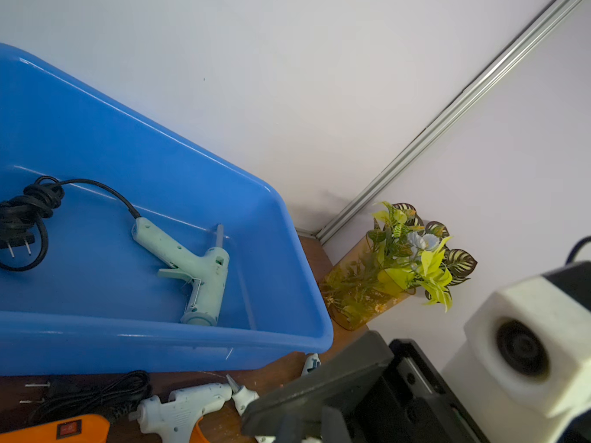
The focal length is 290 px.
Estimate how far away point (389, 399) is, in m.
0.152
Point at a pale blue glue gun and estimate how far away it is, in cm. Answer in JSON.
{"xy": [203, 270], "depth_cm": 40.8}
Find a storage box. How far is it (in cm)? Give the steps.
Pixel: (10, 123)
Edges: (103, 94), (109, 372)
Span in the image = sqrt((109 - 103)^2 + (372 - 94)^2) = 278 px
Physical span ≈ 29.3 cm
Depth = focal length * physical span / span in the image = 290 * 29.3 / 278 = 30.6 cm
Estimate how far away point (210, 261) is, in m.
0.423
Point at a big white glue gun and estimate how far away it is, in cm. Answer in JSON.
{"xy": [172, 418], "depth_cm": 29.1}
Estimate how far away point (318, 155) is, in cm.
62.5
